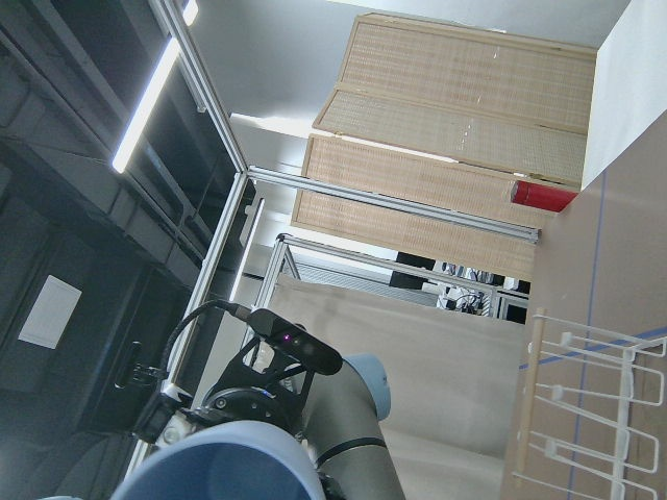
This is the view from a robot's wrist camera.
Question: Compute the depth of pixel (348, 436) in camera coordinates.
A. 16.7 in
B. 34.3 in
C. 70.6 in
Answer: A

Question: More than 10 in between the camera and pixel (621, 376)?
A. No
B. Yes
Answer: B

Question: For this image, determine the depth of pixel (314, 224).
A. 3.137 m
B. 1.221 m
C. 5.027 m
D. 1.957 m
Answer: D

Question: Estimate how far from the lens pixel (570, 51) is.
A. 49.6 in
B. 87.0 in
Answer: B

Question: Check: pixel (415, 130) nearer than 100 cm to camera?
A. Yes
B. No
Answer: B

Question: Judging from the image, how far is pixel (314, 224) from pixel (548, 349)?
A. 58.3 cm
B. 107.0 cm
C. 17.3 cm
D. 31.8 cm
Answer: B

